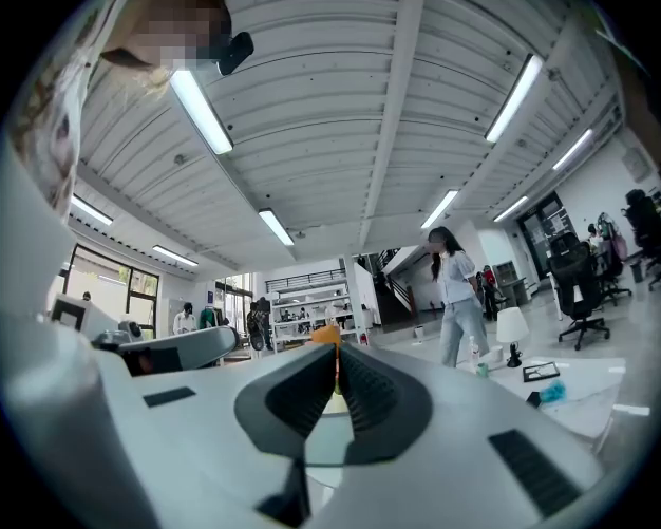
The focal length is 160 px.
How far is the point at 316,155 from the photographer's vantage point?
1822 mm

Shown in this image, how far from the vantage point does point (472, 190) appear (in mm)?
2482

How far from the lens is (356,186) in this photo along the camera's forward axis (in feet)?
8.068

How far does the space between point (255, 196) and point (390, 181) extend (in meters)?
2.232

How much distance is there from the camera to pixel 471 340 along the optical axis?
2.807 ft

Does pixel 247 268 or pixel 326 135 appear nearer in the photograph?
pixel 326 135

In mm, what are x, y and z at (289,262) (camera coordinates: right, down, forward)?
(-1225, -64, 4709)

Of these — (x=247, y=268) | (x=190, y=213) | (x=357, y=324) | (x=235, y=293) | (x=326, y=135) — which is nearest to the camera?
(x=326, y=135)

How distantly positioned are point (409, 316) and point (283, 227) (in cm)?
591.4

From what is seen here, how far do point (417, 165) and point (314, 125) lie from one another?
5.528 ft

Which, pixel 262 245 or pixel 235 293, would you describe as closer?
pixel 262 245

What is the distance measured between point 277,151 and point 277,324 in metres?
3.525

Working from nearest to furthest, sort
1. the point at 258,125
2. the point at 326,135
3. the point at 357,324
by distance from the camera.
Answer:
1. the point at 258,125
2. the point at 326,135
3. the point at 357,324

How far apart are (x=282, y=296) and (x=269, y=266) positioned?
43.51 inches

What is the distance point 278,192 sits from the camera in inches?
91.47

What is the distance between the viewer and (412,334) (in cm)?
384.0

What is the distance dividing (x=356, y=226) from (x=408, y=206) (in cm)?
126.8

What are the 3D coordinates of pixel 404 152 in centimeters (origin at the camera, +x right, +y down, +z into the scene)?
(105.0, -159.8, 185.4)

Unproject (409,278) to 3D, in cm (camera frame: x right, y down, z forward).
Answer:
(359.5, 63.1, 679.1)

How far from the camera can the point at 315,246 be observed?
4384mm

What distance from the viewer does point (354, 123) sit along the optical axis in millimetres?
1441

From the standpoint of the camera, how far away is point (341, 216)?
3.242m

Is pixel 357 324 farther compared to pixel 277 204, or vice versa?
pixel 357 324
